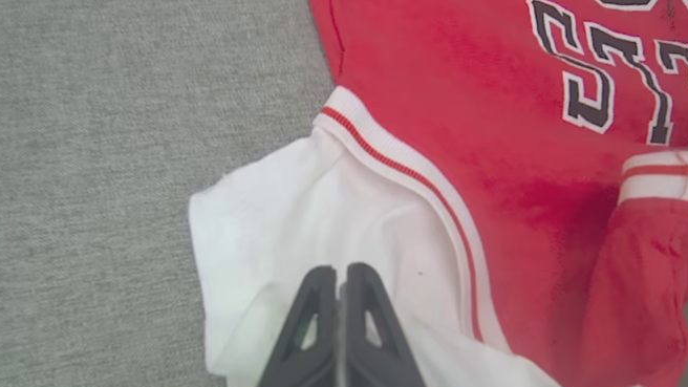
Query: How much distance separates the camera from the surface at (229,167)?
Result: approximately 17.1 centimetres
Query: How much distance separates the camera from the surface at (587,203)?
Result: approximately 19.0 centimetres
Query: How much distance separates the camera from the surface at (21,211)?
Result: approximately 15.2 centimetres
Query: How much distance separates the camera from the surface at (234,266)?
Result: approximately 15.6 centimetres
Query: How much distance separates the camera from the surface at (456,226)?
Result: approximately 17.0 centimetres
